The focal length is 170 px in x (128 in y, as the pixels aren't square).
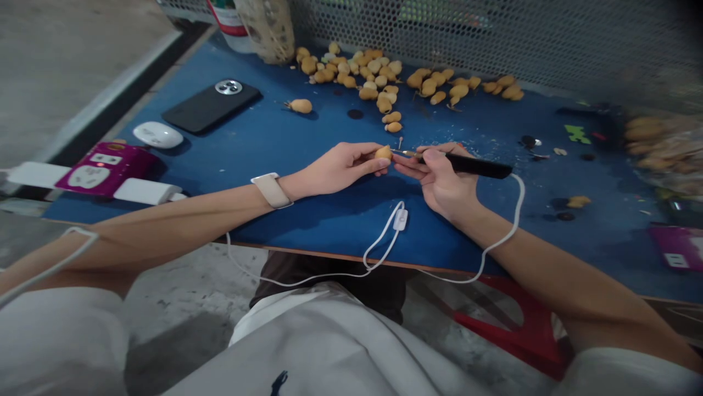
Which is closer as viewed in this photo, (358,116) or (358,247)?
(358,247)

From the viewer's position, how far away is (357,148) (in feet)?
0.743

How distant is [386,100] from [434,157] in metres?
0.235

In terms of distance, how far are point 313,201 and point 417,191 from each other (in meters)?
0.174

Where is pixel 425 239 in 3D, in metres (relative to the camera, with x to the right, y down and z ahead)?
(0.120, 0.080, 0.265)

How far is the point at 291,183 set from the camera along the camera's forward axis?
213mm

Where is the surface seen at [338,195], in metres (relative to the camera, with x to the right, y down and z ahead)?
(-0.015, -0.011, 0.272)

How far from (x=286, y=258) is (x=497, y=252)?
17.12 inches

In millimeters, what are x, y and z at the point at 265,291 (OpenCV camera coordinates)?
(-209, 304, 430)

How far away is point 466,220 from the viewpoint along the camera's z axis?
0.234 metres

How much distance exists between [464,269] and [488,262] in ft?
0.141

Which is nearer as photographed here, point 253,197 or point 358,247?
point 253,197

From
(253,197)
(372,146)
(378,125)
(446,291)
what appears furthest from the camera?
(446,291)

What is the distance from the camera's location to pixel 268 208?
216 millimetres

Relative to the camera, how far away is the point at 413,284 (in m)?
1.019

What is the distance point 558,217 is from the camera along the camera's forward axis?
310 millimetres

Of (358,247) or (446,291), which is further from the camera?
(446,291)

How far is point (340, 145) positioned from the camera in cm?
22.0

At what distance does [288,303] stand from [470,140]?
62.3 centimetres

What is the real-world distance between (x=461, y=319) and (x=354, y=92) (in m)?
1.444

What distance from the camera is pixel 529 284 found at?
0.233 metres

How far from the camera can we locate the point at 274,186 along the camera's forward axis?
20.2 cm

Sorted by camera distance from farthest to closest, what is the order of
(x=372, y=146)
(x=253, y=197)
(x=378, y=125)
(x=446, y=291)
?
(x=446, y=291) > (x=378, y=125) > (x=372, y=146) > (x=253, y=197)
